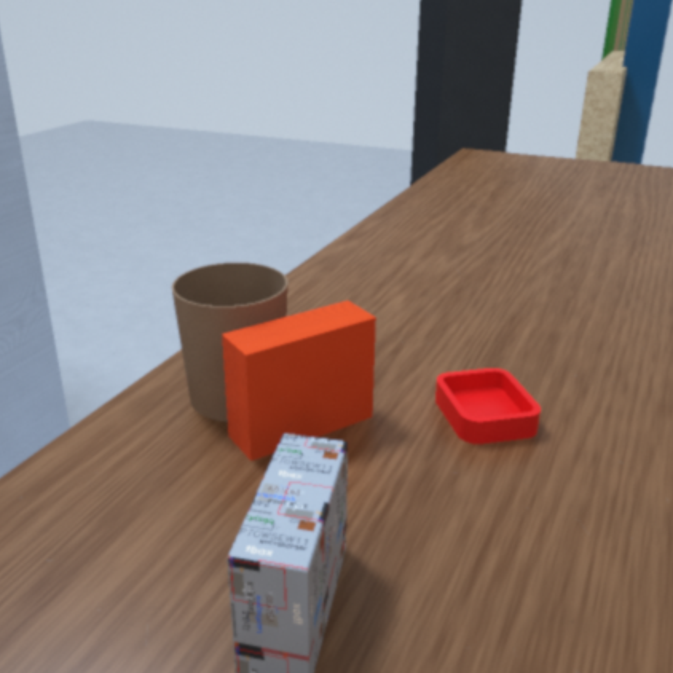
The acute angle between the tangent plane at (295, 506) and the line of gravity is 90°.
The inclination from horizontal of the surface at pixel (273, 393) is 90°.
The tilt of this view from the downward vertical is 63°.
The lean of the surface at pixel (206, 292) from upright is 3°.
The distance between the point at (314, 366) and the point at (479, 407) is 6.0 inches.
